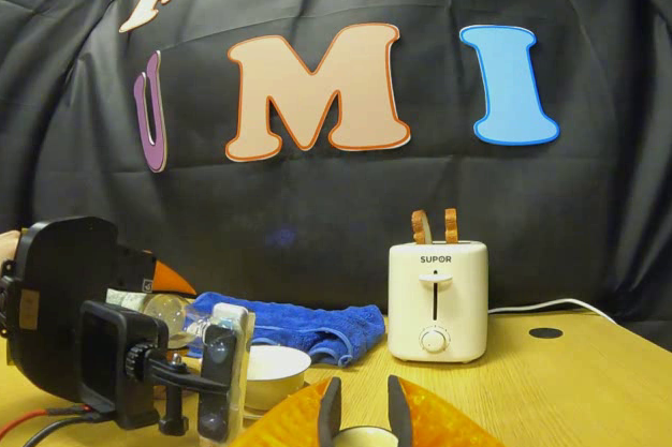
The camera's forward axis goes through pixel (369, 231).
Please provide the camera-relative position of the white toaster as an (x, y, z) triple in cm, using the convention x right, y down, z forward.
[8.2, 8.9, 40.4]
